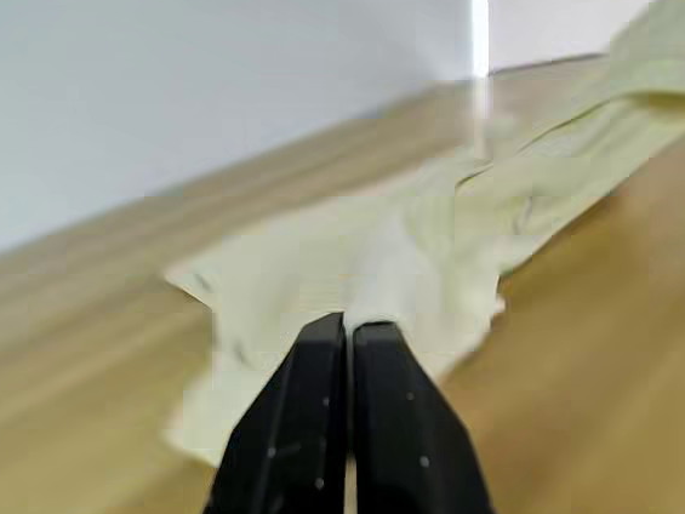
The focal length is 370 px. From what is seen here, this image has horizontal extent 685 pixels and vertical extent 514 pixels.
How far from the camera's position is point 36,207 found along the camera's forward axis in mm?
526

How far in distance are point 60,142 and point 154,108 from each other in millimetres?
136

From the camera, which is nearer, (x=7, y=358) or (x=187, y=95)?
(x=7, y=358)

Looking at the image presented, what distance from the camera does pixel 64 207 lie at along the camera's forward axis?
0.54 metres

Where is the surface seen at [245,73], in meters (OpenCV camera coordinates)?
(-0.160, -0.302, 0.626)

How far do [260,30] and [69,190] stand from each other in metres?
0.39

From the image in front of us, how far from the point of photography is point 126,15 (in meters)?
0.52

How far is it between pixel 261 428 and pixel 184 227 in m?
0.46

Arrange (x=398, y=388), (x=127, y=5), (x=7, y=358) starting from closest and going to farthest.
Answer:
(x=398, y=388), (x=7, y=358), (x=127, y=5)

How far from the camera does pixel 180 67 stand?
57.4 centimetres

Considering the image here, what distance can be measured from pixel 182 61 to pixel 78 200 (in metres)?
0.26

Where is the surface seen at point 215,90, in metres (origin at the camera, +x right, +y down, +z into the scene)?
(-0.205, -0.268, 0.609)

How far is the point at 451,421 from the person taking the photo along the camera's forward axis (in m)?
0.06

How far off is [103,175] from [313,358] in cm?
61.7

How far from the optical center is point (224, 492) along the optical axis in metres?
0.05

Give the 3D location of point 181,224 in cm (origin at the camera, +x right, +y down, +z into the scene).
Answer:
(-21.3, -4.2, 49.0)

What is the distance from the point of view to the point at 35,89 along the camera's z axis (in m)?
0.49

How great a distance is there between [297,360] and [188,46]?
2.106 feet

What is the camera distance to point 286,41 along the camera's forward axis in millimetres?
647

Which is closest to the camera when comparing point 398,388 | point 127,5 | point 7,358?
point 398,388

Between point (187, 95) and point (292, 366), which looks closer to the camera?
point (292, 366)

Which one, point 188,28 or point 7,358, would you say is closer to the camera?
point 7,358

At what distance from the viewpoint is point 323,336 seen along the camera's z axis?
78 millimetres
